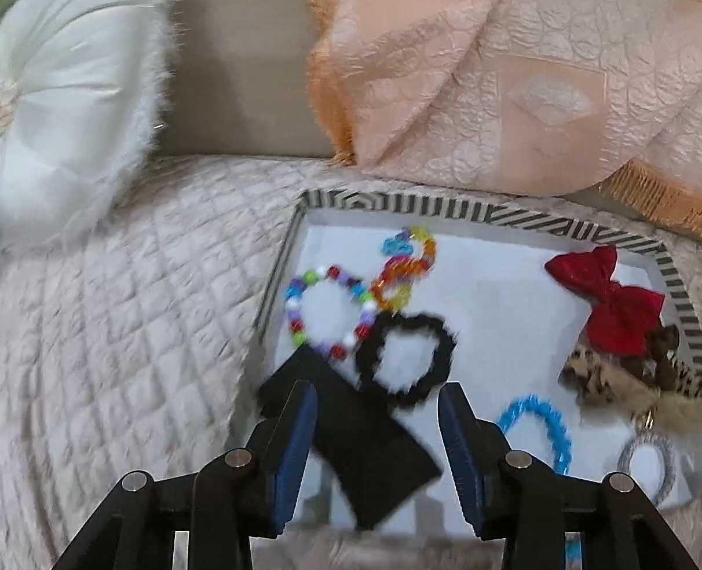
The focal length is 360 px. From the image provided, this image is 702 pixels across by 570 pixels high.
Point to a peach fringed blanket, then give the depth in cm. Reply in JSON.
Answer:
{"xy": [554, 57], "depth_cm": 22.3}

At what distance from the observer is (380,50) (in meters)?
0.242

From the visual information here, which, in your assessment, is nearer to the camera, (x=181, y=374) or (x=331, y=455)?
(x=331, y=455)

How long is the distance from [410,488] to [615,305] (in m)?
0.192

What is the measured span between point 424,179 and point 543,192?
117 millimetres

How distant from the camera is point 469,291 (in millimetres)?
246

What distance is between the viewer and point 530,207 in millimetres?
315

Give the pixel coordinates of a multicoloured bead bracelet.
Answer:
[322, 306]

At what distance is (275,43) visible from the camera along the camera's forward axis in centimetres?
30.6

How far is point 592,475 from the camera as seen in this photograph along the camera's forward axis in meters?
0.159

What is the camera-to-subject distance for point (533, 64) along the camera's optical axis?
0.235 meters

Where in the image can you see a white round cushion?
(62, 121)

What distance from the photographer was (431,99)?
10.70 inches

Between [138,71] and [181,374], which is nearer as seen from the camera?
[181,374]

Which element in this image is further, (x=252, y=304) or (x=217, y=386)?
(x=252, y=304)

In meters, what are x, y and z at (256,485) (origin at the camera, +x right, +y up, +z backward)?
(-0.022, -0.045, -0.070)

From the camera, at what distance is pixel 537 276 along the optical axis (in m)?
0.252

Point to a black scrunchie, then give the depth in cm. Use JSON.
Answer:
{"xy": [406, 358], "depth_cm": 21.7}

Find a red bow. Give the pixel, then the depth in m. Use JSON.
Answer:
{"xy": [612, 300], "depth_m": 0.210}

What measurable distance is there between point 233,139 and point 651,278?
1.590 ft

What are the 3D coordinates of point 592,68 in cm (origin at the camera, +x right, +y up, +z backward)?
(20.0, 19.1, -21.1)

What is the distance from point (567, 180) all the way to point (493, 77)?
11.8cm

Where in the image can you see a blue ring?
[537, 427]
